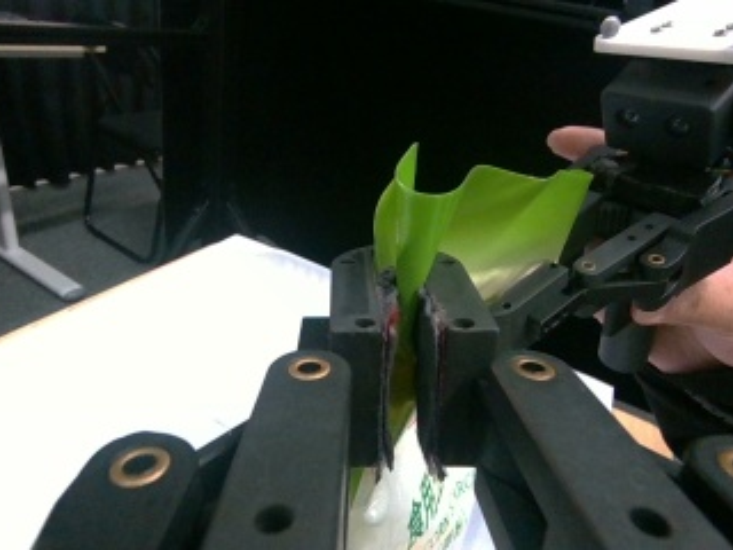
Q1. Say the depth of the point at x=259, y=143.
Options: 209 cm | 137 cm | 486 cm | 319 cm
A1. 137 cm

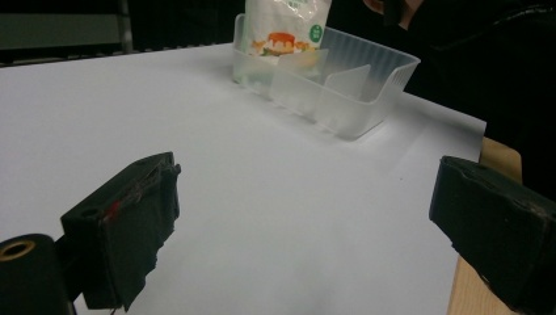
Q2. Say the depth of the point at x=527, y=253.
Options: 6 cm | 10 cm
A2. 6 cm

